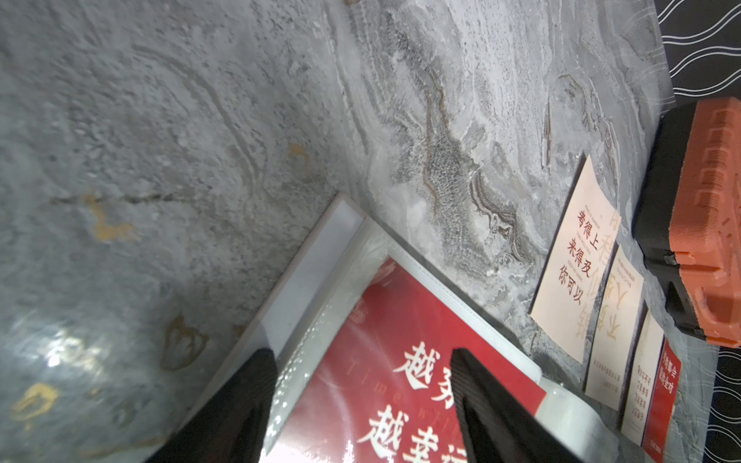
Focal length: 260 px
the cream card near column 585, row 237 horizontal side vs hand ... Right
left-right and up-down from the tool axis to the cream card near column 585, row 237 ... Right 20 centimetres; down 3 centimetres
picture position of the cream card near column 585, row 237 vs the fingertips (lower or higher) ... Higher
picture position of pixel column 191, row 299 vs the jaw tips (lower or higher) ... Higher
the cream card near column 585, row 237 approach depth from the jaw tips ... 14 centimetres
